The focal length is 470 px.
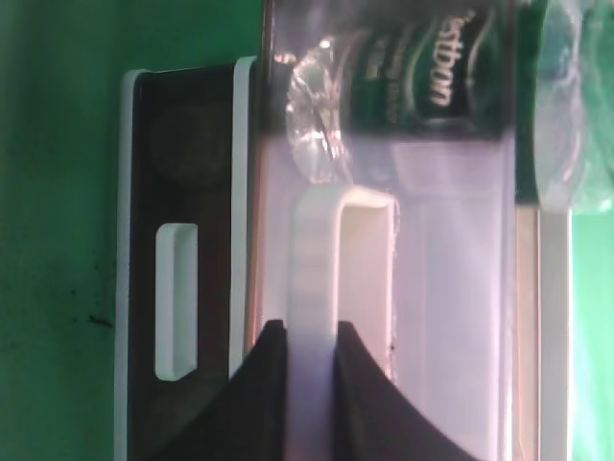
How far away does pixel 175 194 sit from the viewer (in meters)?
0.290

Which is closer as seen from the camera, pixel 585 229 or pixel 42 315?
pixel 42 315

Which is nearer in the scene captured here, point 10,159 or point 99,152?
point 10,159

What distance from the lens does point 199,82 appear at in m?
0.293

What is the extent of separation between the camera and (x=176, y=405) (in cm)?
28.6

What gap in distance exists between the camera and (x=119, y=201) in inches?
11.85

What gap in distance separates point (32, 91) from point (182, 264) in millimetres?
124

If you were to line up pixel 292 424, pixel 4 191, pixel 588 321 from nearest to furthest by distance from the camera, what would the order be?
pixel 292 424 → pixel 4 191 → pixel 588 321

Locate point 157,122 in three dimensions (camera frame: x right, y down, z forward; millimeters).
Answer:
(-96, -57, 298)

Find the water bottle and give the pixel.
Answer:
(432, 85)

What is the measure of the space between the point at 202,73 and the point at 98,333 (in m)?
0.176

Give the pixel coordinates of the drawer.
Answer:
(450,289)

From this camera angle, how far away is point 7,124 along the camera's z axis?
0.798 ft

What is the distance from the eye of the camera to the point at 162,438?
0.948 feet

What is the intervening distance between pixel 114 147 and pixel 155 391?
0.523ft

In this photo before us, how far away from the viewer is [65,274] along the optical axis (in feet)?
0.907

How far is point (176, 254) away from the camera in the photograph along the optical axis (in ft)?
0.860

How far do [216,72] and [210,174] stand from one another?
63mm

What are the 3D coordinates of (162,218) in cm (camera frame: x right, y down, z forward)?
(-9.1, 0.3, 29.1)
